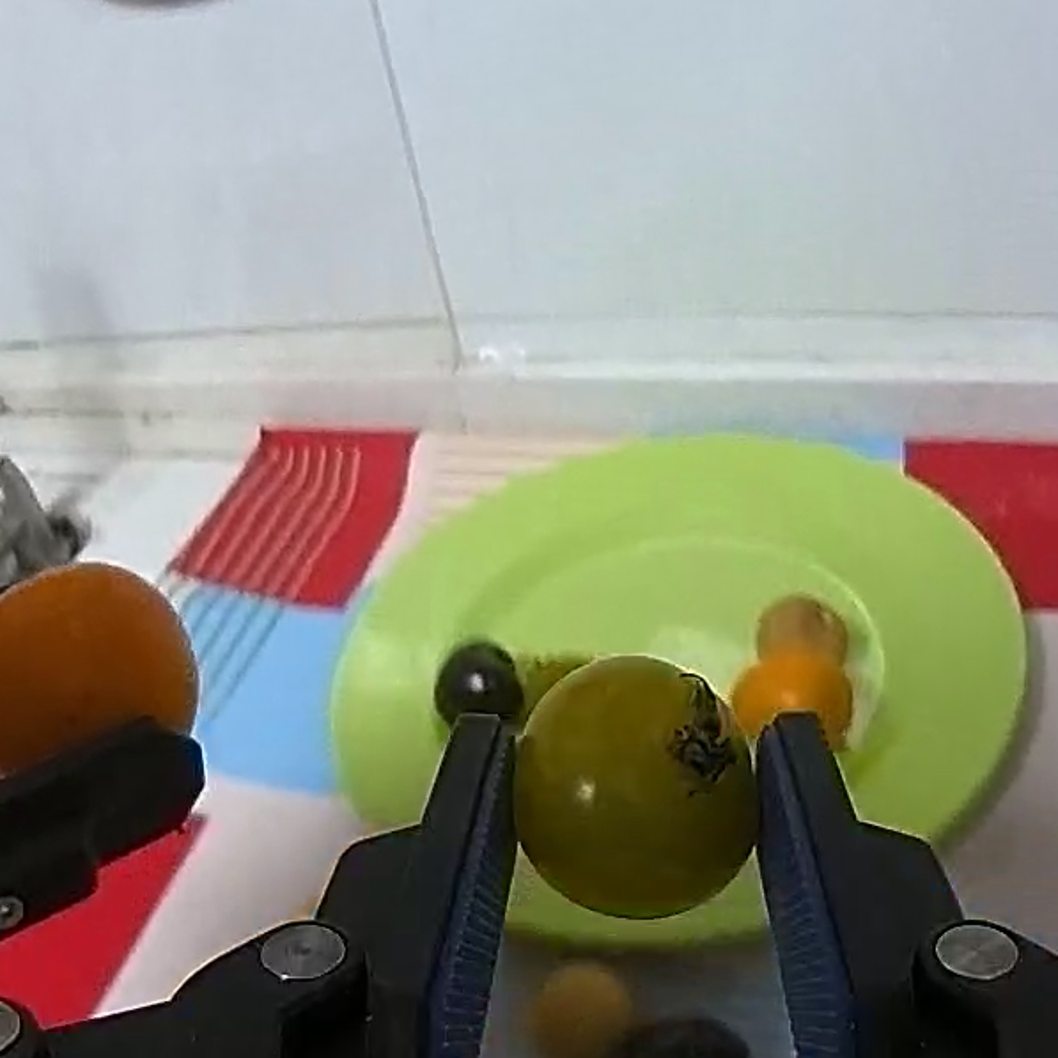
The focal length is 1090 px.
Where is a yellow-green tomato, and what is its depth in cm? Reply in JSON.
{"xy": [633, 787], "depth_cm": 11.1}
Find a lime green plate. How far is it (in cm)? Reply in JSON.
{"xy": [653, 548], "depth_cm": 39.4}
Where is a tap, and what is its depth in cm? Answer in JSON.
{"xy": [22, 532], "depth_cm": 46.6}
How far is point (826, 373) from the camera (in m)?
0.408
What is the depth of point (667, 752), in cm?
11.3
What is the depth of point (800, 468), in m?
0.398
